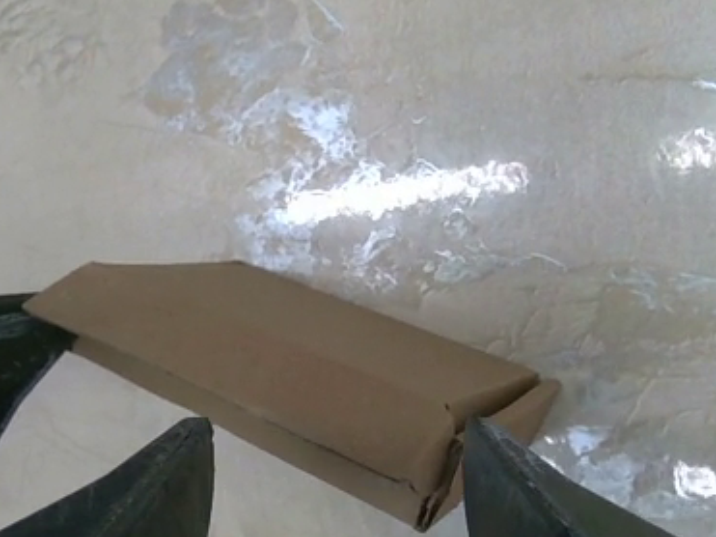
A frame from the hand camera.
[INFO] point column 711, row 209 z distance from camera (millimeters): 223
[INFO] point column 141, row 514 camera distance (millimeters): 94
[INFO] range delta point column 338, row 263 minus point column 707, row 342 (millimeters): 60
